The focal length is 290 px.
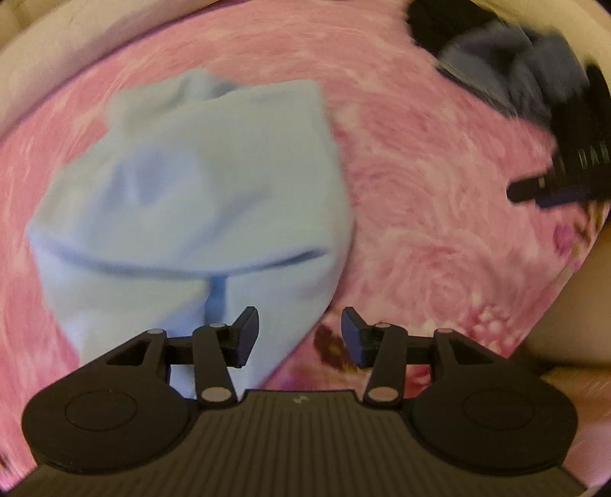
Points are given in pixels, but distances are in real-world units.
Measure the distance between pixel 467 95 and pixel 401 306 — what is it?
1.223ft

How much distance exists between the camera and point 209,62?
37.0 centimetres

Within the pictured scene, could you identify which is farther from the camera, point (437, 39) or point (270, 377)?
point (437, 39)

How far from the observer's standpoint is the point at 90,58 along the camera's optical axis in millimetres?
362

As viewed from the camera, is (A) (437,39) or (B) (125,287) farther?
(A) (437,39)

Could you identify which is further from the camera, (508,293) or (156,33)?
(156,33)

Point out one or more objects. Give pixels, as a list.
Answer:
- light blue garment (199, 184)

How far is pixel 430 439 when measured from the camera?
0.046 metres

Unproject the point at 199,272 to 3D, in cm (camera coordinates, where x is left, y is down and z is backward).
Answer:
(8.4, 1.5, -23.2)

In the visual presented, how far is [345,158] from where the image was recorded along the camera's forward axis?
1.017 ft

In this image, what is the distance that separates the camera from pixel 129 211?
231 millimetres

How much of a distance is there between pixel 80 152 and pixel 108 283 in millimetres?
256

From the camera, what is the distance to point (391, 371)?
7.4cm

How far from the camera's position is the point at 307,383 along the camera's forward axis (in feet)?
0.769

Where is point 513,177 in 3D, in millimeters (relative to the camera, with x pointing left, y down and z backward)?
(-303, -108, -321)

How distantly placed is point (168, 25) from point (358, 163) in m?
0.510

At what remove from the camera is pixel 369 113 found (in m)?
0.333

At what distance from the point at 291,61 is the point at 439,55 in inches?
10.69
